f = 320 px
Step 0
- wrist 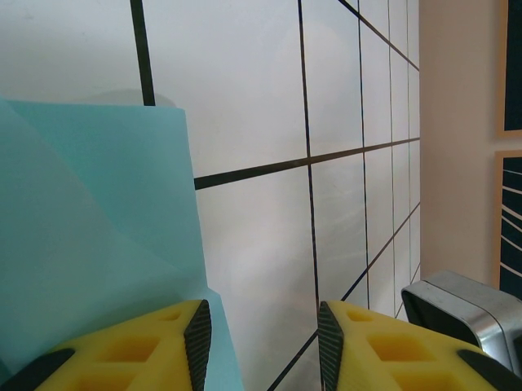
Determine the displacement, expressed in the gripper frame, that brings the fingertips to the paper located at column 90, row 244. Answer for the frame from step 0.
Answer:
0.041 m left, 0.028 m up and 0.006 m back in the gripper frame.
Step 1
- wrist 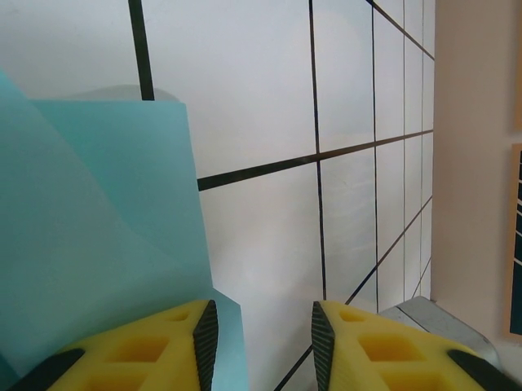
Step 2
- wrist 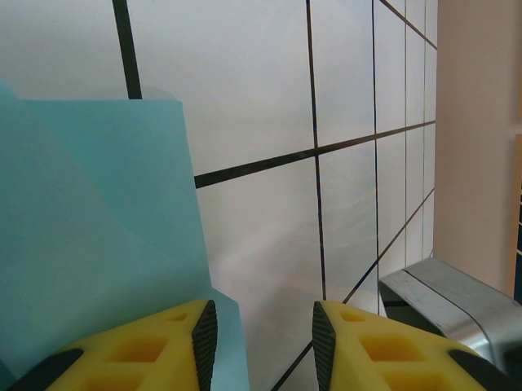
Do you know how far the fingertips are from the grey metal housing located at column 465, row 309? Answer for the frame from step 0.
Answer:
0.067 m away.
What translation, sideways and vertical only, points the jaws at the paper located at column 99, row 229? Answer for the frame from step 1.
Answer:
Shift it 0.039 m left and 0.032 m up.
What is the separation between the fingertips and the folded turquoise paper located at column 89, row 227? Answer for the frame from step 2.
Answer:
0.053 m away.
